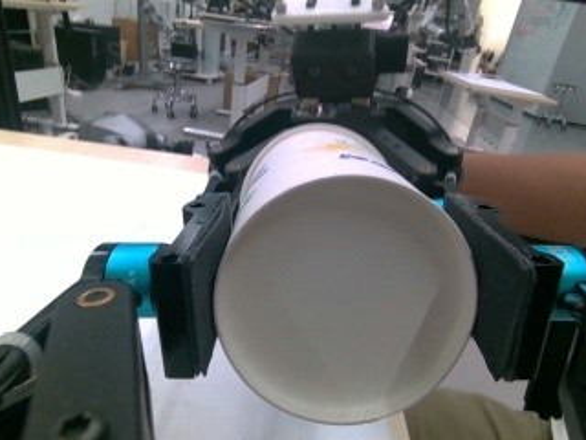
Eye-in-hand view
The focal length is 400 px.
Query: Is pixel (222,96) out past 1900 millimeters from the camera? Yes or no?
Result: yes
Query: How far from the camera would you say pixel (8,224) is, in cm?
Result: roughly 36.5 centimeters
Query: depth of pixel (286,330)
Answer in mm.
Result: roughly 85 millimeters
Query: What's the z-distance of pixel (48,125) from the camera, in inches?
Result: roughly 94.4 inches
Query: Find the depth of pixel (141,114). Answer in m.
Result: roughly 3.038 meters
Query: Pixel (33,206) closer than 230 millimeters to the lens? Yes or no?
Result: no
